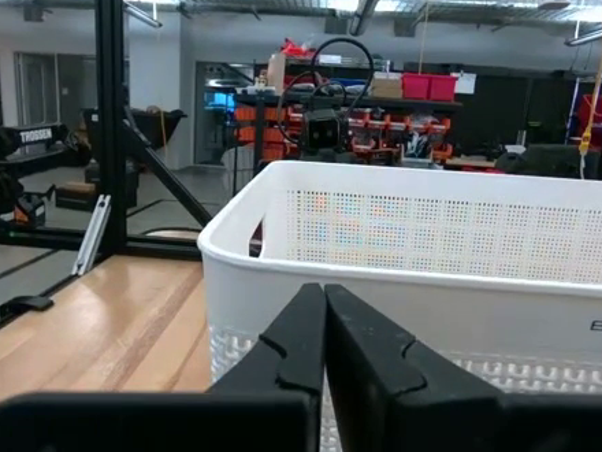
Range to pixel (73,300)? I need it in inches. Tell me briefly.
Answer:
Measured from the camera, pixel (73,300) is 23.2 in away.
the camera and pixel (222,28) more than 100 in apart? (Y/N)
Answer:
Y.
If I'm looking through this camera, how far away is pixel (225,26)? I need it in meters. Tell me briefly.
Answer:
Seen from the camera, pixel (225,26) lies at a depth of 4.959 m.
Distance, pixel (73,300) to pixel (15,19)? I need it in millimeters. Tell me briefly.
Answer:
The distance of pixel (73,300) from pixel (15,19) is about 5573 mm.
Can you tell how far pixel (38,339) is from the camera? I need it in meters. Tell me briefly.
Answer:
Pixel (38,339) sits 0.487 m from the camera.
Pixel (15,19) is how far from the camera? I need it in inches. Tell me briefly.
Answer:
The estimated depth of pixel (15,19) from the camera is 185.8 in.
